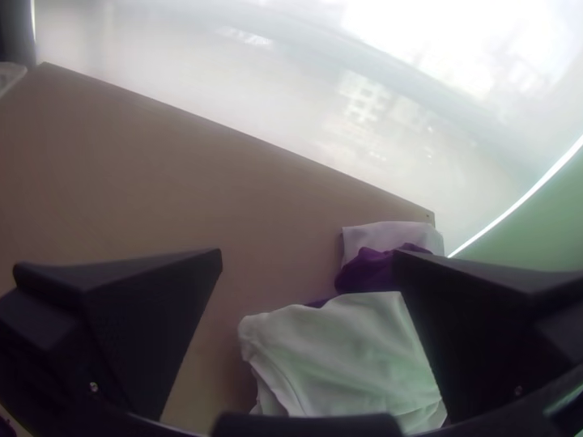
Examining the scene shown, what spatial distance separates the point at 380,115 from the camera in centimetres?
56.9

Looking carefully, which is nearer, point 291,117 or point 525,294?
point 525,294

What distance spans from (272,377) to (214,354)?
0.340 feet

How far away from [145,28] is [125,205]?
49.2 cm

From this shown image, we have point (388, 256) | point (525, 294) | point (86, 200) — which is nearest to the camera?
point (525, 294)

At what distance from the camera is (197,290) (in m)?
0.089

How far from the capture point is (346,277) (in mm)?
299

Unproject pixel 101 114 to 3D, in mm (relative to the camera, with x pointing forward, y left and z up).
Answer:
(469, 418, 208)

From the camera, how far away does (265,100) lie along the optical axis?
620 mm

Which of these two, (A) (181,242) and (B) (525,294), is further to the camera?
(A) (181,242)

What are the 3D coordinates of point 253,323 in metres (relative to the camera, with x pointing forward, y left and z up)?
(0.310, 0.046, -0.124)

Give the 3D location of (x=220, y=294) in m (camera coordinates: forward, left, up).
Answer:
(0.373, 0.100, -0.109)

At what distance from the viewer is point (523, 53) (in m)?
0.330

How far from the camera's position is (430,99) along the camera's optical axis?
0.499 m

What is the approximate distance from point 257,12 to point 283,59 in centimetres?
12.2

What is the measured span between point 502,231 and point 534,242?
0.516ft

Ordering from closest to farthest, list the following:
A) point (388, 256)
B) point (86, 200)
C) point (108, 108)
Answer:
point (388, 256) < point (86, 200) < point (108, 108)

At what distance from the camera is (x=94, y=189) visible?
1.275 ft

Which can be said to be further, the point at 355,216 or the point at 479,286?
the point at 355,216

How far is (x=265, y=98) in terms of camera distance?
0.615 meters

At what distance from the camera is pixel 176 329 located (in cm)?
7.5

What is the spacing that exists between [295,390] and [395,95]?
559 mm

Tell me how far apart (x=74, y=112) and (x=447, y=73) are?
810 mm
